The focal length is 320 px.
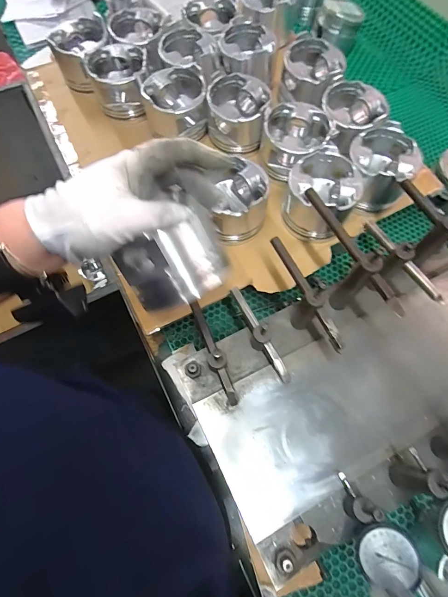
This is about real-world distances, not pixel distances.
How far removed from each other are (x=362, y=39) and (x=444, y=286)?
2.504 ft

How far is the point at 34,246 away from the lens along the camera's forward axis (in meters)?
0.251

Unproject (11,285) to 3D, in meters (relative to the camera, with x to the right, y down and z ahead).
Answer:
(-0.186, -0.011, 0.278)

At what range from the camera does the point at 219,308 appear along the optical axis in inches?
21.59

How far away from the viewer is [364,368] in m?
0.388

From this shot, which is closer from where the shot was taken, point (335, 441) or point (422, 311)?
point (335, 441)

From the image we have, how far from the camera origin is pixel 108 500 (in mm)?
212

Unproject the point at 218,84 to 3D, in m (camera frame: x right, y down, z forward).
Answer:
(-0.009, -0.349, 0.519)

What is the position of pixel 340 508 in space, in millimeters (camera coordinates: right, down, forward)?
(124, 223, 337)

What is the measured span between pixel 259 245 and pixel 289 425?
26.0 centimetres

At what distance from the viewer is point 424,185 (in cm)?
53.5

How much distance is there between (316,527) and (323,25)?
1007 mm

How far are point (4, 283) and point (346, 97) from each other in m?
0.576

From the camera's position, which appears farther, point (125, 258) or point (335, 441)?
point (335, 441)

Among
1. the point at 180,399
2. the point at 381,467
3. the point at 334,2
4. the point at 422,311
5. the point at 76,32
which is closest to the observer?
the point at 381,467

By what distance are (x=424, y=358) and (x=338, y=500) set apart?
0.644ft

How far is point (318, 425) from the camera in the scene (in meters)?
0.363

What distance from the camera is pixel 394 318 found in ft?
1.360

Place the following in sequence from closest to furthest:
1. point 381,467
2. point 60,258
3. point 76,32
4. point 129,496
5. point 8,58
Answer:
1. point 129,496
2. point 60,258
3. point 381,467
4. point 76,32
5. point 8,58

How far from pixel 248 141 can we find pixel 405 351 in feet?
1.303

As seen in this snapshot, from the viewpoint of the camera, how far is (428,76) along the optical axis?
0.777 meters

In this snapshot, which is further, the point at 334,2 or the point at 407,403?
the point at 334,2

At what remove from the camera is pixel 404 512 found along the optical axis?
0.454m
